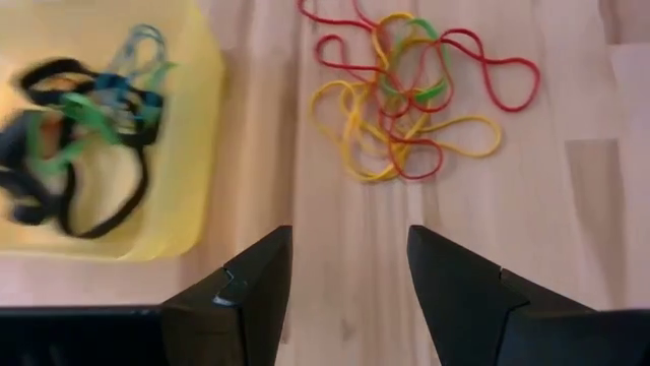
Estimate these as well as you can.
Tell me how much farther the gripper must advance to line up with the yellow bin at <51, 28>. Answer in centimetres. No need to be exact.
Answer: Approximately 20 centimetres
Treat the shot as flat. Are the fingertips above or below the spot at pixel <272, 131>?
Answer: Below
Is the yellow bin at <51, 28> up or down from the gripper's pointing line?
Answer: Up
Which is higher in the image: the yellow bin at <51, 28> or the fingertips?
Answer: The yellow bin at <51, 28>
